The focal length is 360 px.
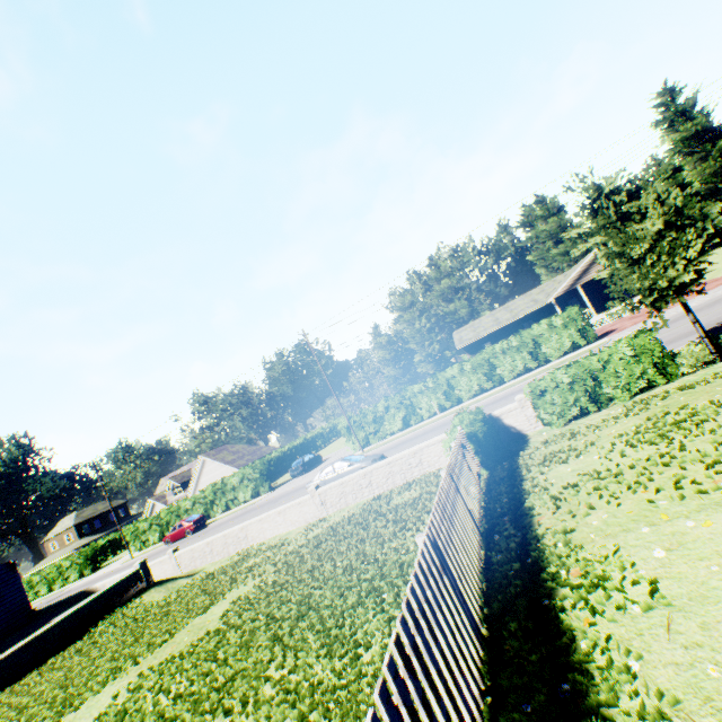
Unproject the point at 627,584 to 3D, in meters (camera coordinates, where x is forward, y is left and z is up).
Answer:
(3.52, -2.60, -2.18)

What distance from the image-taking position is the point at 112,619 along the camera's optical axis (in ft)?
47.3

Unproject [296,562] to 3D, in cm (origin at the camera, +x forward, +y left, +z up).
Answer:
(1049, 189, -585)

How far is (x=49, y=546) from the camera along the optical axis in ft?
228

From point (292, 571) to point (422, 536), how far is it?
7401 millimetres

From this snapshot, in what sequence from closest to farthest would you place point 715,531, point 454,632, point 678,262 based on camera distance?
point 454,632
point 715,531
point 678,262

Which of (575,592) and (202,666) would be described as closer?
(575,592)

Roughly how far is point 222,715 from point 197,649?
3069 millimetres

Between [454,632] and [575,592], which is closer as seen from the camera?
[454,632]

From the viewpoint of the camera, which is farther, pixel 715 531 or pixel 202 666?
pixel 202 666

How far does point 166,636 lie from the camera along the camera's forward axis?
8914mm

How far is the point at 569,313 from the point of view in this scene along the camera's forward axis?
26.8 m

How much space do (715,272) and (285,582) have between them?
42.0 meters

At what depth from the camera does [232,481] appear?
38.3 m

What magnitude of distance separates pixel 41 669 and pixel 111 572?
32.8m

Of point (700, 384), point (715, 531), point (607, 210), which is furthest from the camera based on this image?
point (607, 210)

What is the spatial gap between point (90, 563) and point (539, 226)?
9726cm

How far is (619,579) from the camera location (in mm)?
3594

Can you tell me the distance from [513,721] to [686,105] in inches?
3734

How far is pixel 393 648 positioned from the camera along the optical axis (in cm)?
230

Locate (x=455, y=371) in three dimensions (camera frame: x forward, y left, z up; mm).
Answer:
(29828, -7783, -886)

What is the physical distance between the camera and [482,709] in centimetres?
297

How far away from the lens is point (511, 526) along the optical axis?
5.91 meters
